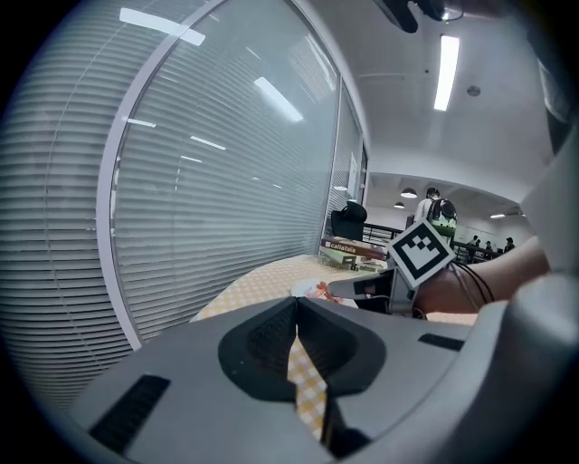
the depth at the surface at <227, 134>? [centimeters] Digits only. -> 34.6
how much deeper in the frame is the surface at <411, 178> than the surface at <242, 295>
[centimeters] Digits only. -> 194.7
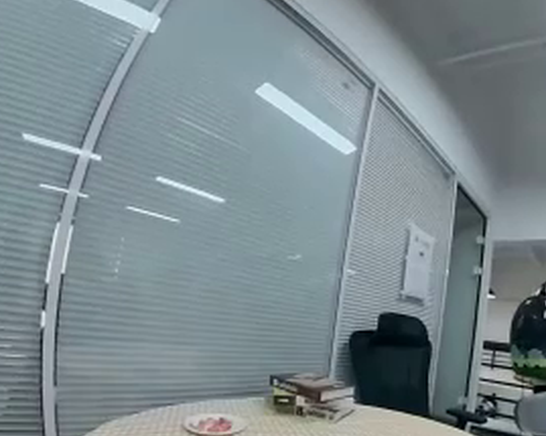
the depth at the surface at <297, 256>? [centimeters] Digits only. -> 132.0
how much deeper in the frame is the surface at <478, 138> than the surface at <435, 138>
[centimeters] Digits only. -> 55.3
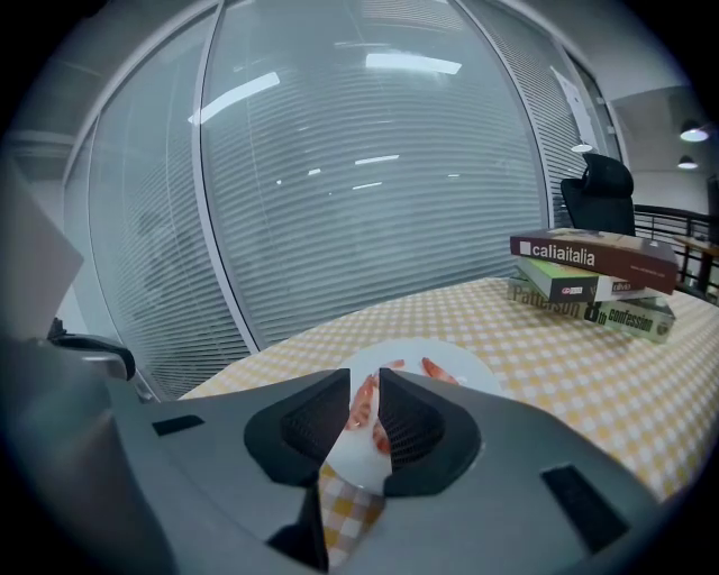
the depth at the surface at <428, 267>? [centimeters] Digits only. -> 43.8
